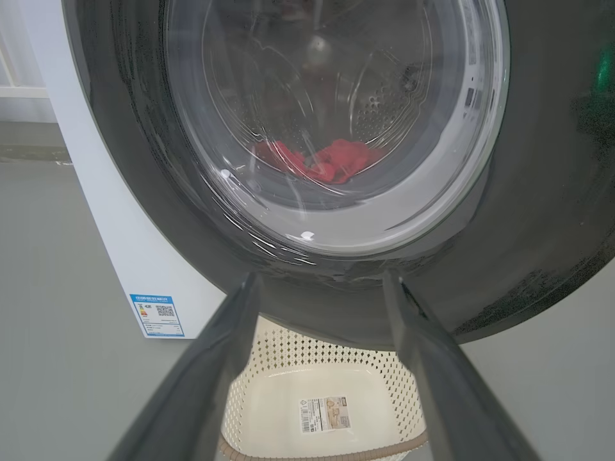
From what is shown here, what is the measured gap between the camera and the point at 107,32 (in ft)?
0.889

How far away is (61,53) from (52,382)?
49.0 cm

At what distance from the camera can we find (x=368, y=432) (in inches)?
18.01

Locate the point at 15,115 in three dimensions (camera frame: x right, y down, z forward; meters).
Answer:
(-0.969, -0.382, 1.050)

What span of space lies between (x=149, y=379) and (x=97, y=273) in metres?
0.304

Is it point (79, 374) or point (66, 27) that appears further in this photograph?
point (79, 374)

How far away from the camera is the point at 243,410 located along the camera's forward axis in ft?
1.612

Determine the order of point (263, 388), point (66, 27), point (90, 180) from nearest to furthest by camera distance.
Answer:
point (66, 27) < point (90, 180) < point (263, 388)

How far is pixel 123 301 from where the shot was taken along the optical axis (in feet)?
2.118

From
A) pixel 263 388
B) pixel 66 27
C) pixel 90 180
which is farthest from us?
pixel 263 388

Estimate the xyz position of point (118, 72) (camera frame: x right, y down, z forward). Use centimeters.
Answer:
(-17.4, -14.6, 29.2)

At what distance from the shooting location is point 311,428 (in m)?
0.463

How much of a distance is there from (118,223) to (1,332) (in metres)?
0.393

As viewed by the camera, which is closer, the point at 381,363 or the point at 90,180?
the point at 90,180

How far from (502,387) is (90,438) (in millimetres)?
646

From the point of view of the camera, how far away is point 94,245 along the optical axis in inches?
30.49

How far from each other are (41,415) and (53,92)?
0.455 metres

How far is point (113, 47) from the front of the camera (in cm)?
28.0

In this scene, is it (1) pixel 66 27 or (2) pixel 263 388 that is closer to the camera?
(1) pixel 66 27

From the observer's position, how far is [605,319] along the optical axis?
0.649m

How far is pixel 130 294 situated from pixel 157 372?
14.2cm

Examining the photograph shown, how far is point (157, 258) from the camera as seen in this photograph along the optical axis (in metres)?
0.456

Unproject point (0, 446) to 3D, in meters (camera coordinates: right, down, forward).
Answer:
(-0.420, 0.295, 0.431)
